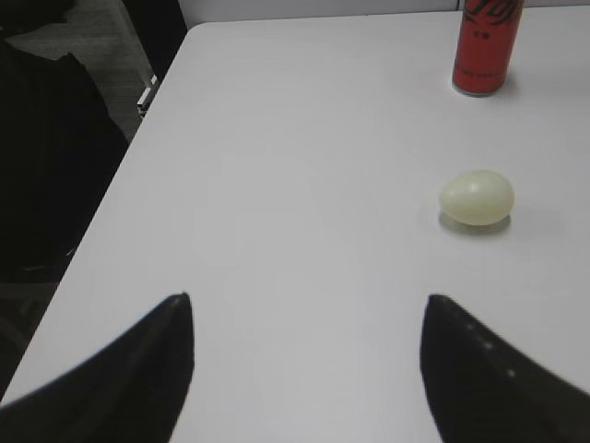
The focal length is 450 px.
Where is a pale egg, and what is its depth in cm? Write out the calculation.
Location: (476, 197)
Edges: (477, 170), (477, 226)
Span in pixels = 226 − 170 = 56 px
Real span ≈ 4.5 cm
Distance = focal length × real span / span in pixels = 450 × 4.5 / 56 = 36.2 cm
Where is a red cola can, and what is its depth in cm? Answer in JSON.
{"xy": [484, 45], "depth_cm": 44.3}
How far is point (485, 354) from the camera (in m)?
0.09
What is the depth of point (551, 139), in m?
0.44
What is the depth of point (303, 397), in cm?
31.4
